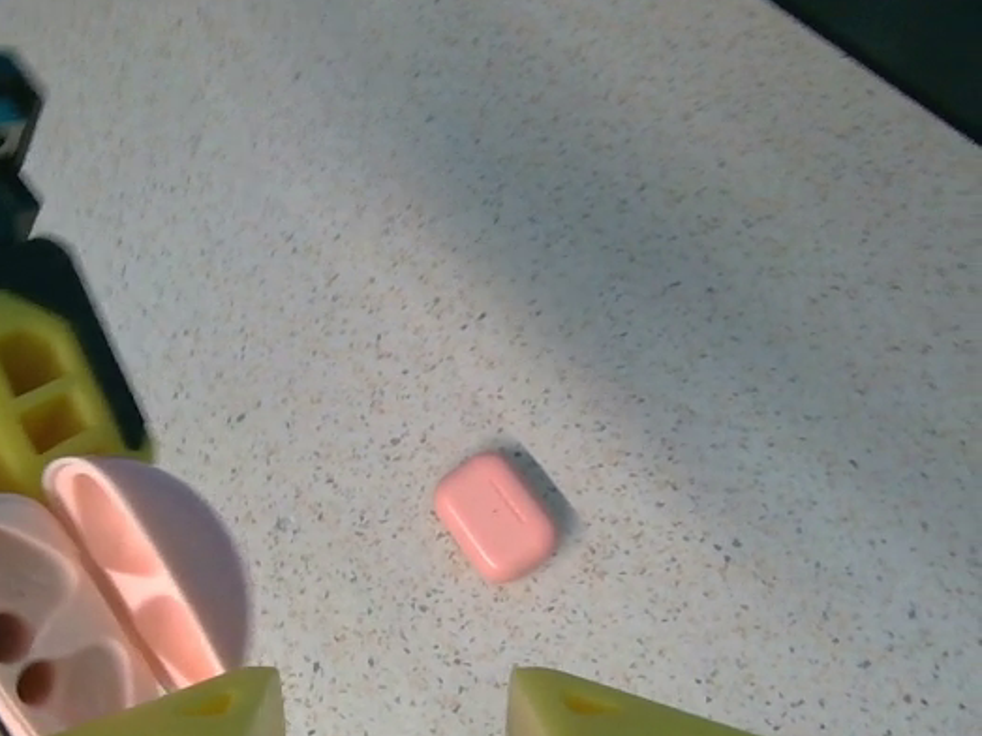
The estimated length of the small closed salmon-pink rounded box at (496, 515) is 6cm.
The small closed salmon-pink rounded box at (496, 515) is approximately 4cm in width.
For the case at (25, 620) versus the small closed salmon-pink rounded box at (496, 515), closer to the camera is the case.
